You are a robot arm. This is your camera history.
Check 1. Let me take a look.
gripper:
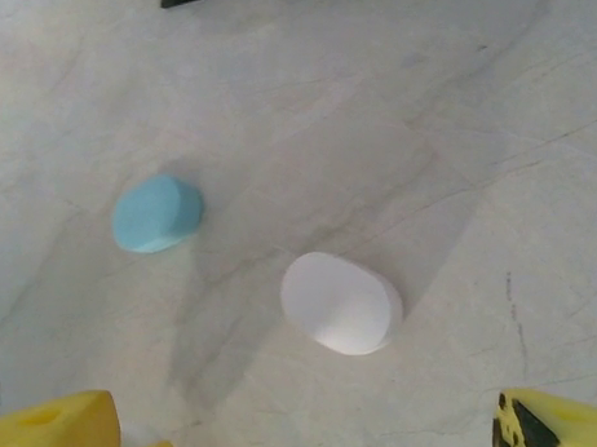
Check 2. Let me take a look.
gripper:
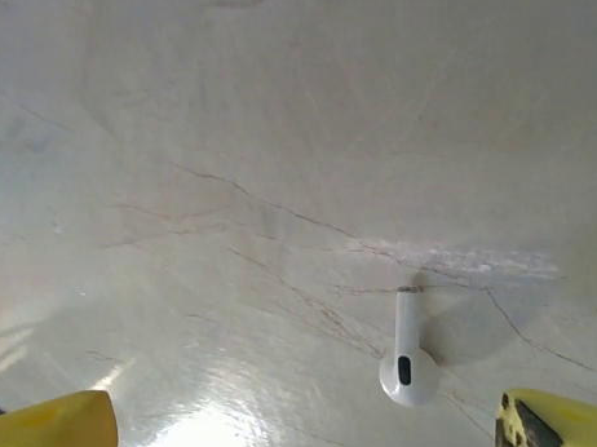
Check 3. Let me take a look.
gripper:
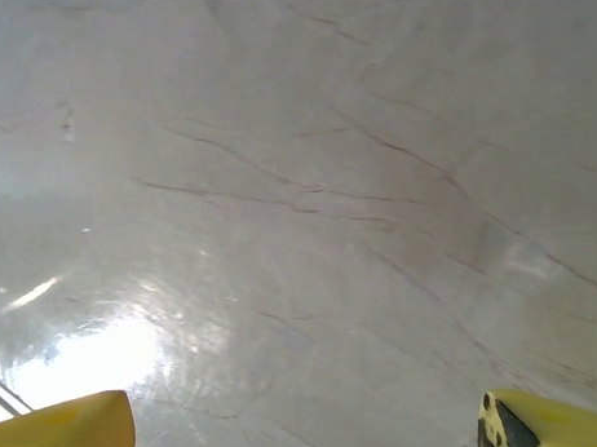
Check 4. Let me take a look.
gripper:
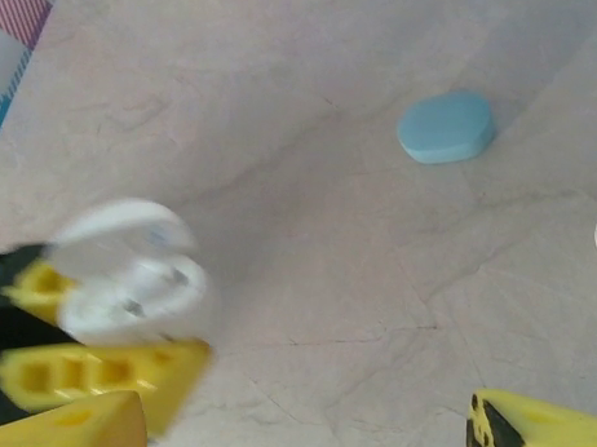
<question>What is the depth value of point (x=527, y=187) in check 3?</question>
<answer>0.090 metres</answer>
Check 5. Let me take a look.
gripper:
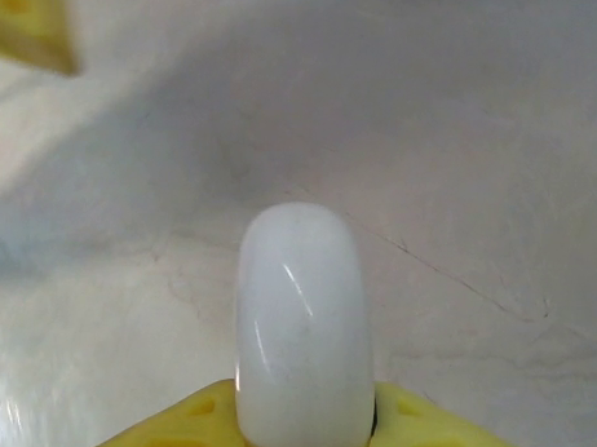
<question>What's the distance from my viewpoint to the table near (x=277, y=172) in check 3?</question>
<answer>0.119 metres</answer>
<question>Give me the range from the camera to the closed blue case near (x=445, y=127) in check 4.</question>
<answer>0.322 metres</answer>
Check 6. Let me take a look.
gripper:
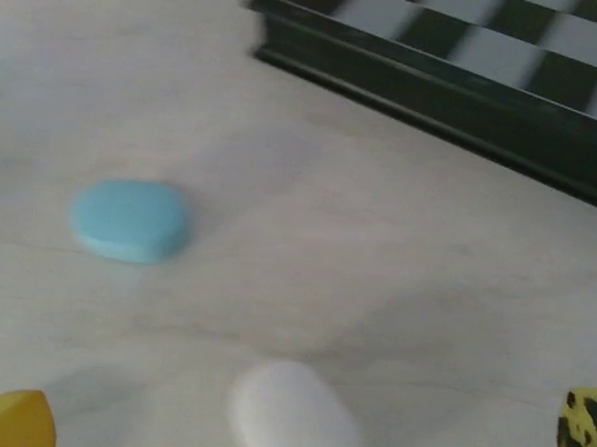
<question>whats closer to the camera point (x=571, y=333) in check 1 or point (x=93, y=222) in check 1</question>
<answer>point (x=571, y=333) in check 1</answer>
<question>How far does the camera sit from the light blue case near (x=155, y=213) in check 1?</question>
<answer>0.305 metres</answer>
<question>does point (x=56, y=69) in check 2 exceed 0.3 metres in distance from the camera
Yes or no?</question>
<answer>no</answer>
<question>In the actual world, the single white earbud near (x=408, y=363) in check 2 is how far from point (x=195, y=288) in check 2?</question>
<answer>0.089 metres</answer>
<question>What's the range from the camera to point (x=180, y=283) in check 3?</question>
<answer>0.153 metres</answer>
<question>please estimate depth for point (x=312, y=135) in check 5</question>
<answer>0.290 metres</answer>
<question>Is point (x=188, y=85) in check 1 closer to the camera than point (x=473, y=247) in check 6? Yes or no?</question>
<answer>no</answer>
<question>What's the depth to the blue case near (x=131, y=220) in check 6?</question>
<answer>0.258 metres</answer>
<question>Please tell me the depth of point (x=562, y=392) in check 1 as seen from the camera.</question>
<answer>0.207 metres</answer>
